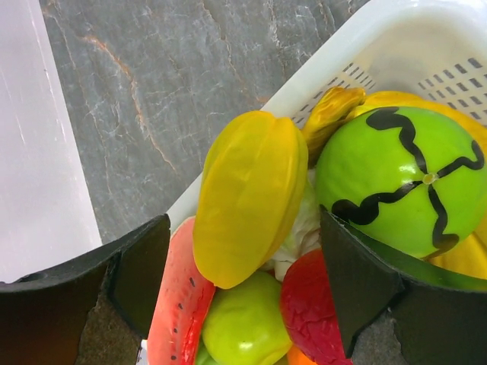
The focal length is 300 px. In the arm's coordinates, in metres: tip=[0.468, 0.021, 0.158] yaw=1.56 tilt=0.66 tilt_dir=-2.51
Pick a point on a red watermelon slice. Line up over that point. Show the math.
Red watermelon slice: at (186, 293)
Where the gripper would land: (244, 220)
Gap right in the image ≈ -0.051 m
Gap up in the image ≈ -0.074 m
Image right, in the arm's axes = (cos(yaw), sin(yaw)) = (cos(1.56), sin(1.56)) = (0.011, 1.000)
Image up, in the arm's axes = (-sin(yaw), cos(yaw)) = (-1.000, 0.011)
Move = gap right · image right + gap up · image up = -0.051 · (0.011, 1.000) + (-0.074) · (-1.000, 0.011) = (0.073, -0.052) m
Goal = tip + move = (0.468, 0.021) + (0.073, -0.052) = (0.541, -0.031) m
Length of the move = √(0.073² + (-0.052)²) = 0.090 m
Already lined up (within 0.02 m)? 0.090 ≥ 0.02, so no
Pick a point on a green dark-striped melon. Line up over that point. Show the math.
Green dark-striped melon: at (401, 171)
Where the gripper would land: (244, 220)
Gap right in the image ≈ 0.066 m
Gap up in the image ≈ 0.032 m
Image right, in the arm's axes = (cos(yaw), sin(yaw)) = (cos(1.56), sin(1.56)) = (0.011, 1.000)
Image up, in the arm's axes = (-sin(yaw), cos(yaw)) = (-1.000, 0.011)
Move = gap right · image right + gap up · image up = 0.066 · (0.011, 1.000) + 0.032 · (-1.000, 0.011) = (-0.031, 0.066) m
Goal = tip + move = (0.468, 0.021) + (-0.031, 0.066) = (0.437, 0.087) m
Length of the move = √((-0.031)² + 0.066²) = 0.073 m
Already lined up (within 0.02 m)? 0.073 ≥ 0.02, so no
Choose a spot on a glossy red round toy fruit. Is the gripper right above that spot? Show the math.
Glossy red round toy fruit: at (307, 306)
Where the gripper would land: (244, 220)
Gap right in the image ≈ 0.033 m
Gap up in the image ≈ -0.043 m
Image right, in the arm's axes = (cos(yaw), sin(yaw)) = (cos(1.56), sin(1.56)) = (0.011, 1.000)
Image up, in the arm's axes = (-sin(yaw), cos(yaw)) = (-1.000, 0.011)
Move = gap right · image right + gap up · image up = 0.033 · (0.011, 1.000) + (-0.043) · (-1.000, 0.011) = (0.043, 0.033) m
Goal = tip + move = (0.468, 0.021) + (0.043, 0.033) = (0.511, 0.054) m
Length of the move = √(0.043² + 0.033²) = 0.054 m
Lined up (within 0.02 m)? 0.054 ≥ 0.02, so no
